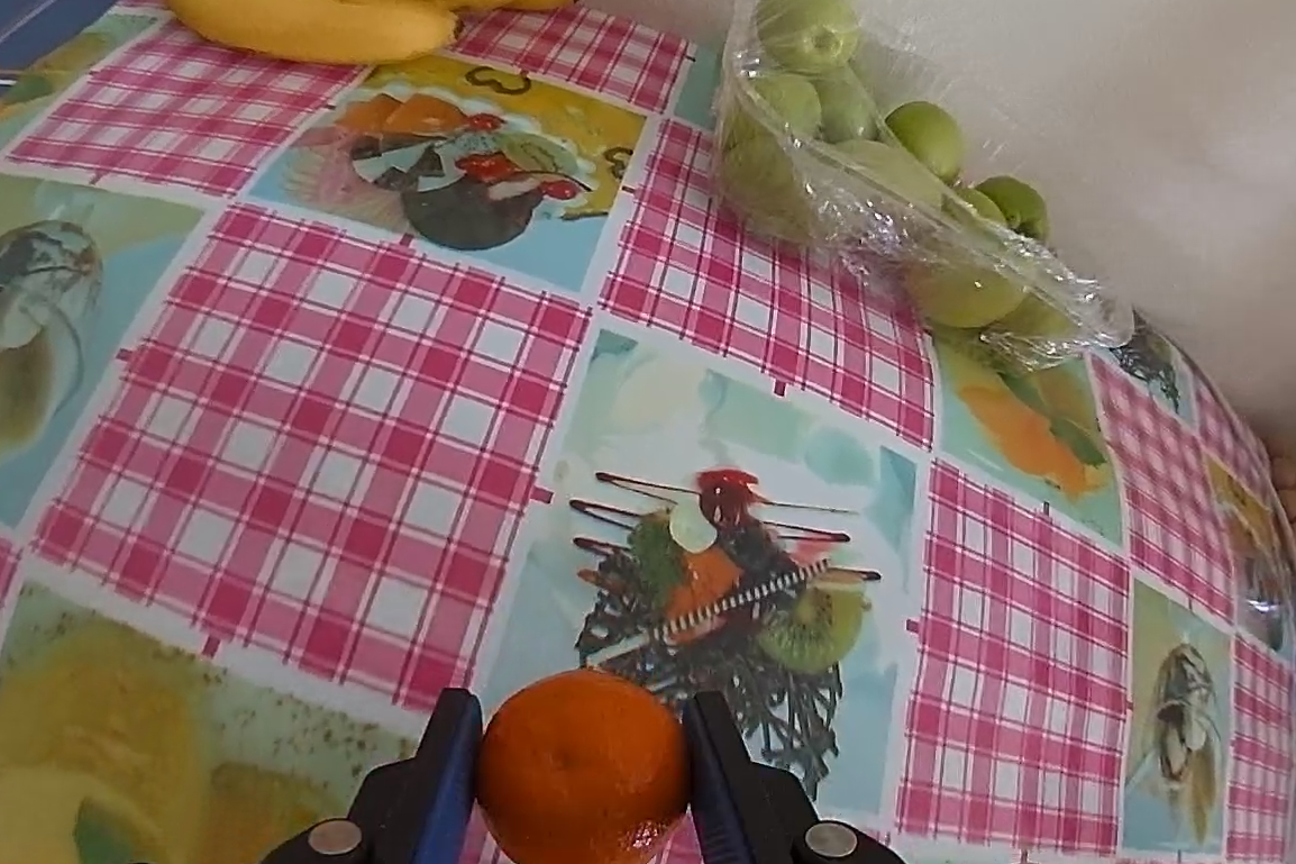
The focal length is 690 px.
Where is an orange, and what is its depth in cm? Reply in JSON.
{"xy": [583, 776], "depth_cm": 10.1}
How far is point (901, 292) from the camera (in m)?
0.233
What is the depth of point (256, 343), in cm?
17.2
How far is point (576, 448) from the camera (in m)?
0.184
